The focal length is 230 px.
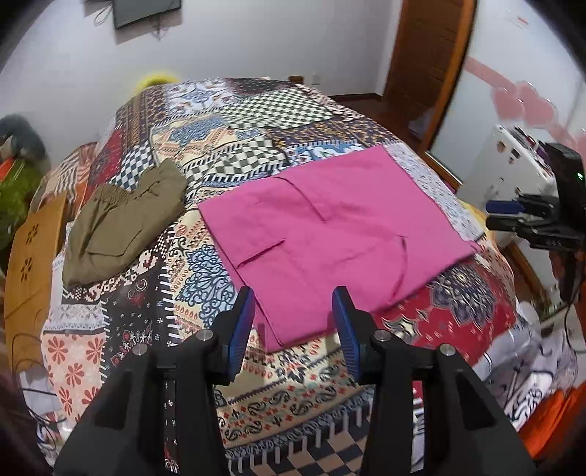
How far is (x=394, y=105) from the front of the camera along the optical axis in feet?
6.05

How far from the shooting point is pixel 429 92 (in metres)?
1.43

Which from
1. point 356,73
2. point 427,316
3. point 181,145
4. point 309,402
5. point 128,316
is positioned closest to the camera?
point 309,402

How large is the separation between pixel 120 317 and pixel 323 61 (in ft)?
6.73

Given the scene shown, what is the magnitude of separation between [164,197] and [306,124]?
0.36 metres

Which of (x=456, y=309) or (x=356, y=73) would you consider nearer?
(x=456, y=309)

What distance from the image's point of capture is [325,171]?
0.32m

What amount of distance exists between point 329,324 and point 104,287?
306 millimetres

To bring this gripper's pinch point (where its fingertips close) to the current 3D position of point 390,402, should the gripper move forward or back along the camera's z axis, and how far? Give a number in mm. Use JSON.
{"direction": "back", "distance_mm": 88}

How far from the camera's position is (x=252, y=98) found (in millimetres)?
544

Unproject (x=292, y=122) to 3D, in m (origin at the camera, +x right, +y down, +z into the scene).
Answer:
(-0.003, -0.271, 0.492)

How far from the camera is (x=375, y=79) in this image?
1856 millimetres

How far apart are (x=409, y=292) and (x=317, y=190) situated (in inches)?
5.58

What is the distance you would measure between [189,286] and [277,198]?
0.415 feet

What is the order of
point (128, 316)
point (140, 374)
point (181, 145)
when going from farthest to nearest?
point (181, 145)
point (128, 316)
point (140, 374)

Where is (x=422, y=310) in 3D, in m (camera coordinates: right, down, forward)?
(0.107, 0.062, 0.158)

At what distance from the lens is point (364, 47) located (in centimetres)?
146.8

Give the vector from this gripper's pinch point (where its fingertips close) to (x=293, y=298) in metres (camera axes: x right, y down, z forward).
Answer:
(0.000, 0.014, 0.041)

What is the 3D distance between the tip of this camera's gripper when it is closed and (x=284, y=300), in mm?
43

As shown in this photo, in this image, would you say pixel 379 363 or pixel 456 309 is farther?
pixel 456 309

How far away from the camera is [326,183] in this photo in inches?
10.25

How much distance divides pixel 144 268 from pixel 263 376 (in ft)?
0.69

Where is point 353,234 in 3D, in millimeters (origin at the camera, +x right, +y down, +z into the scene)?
(58, -1, 212)

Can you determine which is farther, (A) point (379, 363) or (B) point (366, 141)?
(B) point (366, 141)

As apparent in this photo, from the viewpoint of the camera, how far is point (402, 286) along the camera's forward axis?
164mm

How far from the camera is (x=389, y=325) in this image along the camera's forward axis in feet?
0.50

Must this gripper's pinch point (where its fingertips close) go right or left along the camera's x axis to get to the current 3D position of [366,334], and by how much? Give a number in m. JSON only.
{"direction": "right", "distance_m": 0.027}
